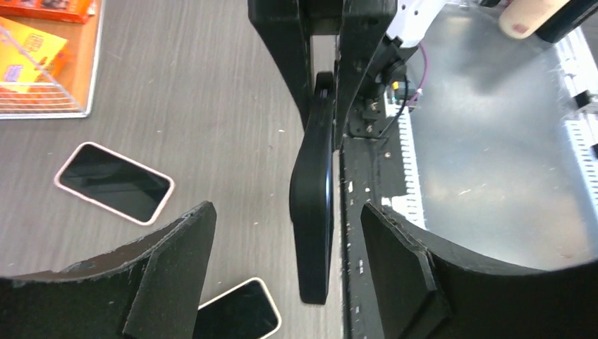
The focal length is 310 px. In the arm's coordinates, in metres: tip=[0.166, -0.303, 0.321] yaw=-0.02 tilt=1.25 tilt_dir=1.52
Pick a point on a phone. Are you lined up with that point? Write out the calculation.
Phone: at (115, 183)
Going straight down, the gripper lands at: (292, 207)
Offset right in the image ≈ -0.228 m
Offset up in the image ≈ 0.105 m
Image right, in the arm's axes = (cos(yaw), sin(yaw)) = (cos(-0.02), sin(-0.02)) = (1.000, -0.020)
Image up, in the arm's axes = (-sin(yaw), cos(yaw)) = (0.020, 1.000)
Move = offset right · image right + offset up · image up = -0.228 · (1.000, -0.020) + 0.105 · (0.020, 1.000) = (-0.226, 0.110) m
Goal = tip + move = (0.166, -0.303) + (-0.226, 0.110) = (-0.060, -0.193) m
Distance to move = √((-0.226)² + 0.110²) = 0.251 m
Lined up (within 0.02 m)? 0.251 ≥ 0.02, so no
